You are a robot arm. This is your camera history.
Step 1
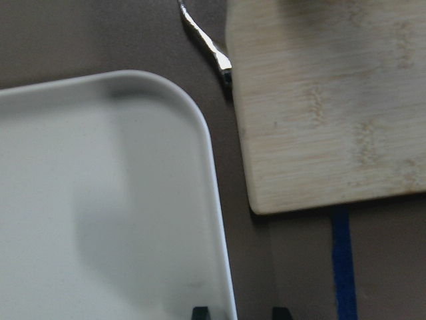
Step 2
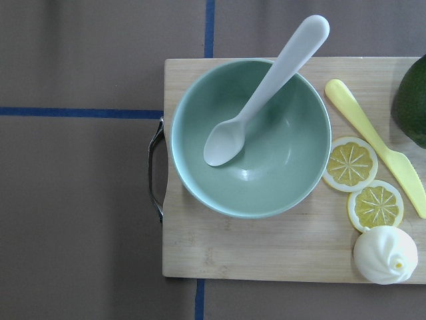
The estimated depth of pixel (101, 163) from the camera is 14.0 inches.
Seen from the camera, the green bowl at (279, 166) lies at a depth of 11.9 inches.
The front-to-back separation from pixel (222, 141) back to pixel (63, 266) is 2.3 inches.
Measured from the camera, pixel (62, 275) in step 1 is 6.0 inches away.
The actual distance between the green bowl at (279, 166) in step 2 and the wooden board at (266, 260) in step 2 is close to 4.2 inches.
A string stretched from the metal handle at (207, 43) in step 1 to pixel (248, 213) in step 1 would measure 3.2 inches.
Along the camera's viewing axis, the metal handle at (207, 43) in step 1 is 5.4 inches out.
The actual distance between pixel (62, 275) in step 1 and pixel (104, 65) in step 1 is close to 4.1 inches.
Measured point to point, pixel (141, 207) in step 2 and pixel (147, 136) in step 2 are 3.2 inches apart.
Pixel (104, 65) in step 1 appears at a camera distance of 5.6 inches.
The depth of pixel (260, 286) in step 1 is 6.0 inches.
